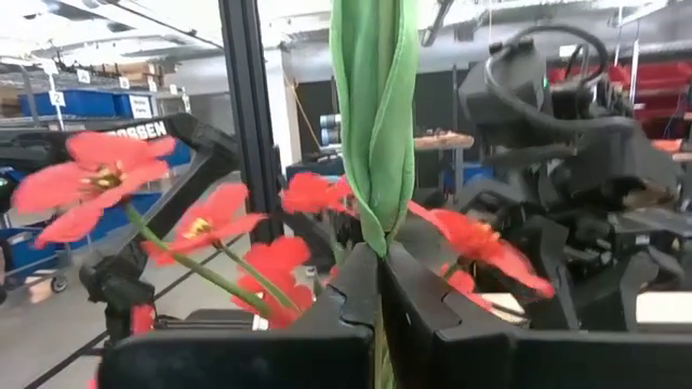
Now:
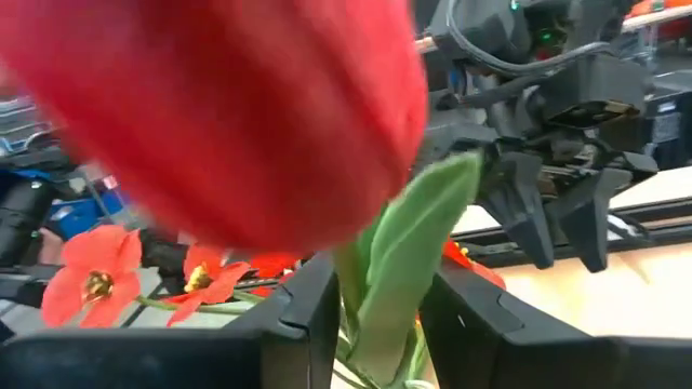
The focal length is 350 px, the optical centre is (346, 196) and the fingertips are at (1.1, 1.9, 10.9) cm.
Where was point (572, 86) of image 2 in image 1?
[604, 160]
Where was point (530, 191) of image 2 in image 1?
[554, 264]
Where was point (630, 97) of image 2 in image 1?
[665, 180]
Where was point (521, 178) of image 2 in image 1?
[546, 249]
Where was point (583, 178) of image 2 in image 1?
[604, 268]
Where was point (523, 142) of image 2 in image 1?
[547, 213]
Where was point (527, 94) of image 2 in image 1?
[550, 168]
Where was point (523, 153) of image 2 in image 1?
[550, 220]
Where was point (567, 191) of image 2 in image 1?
[584, 281]
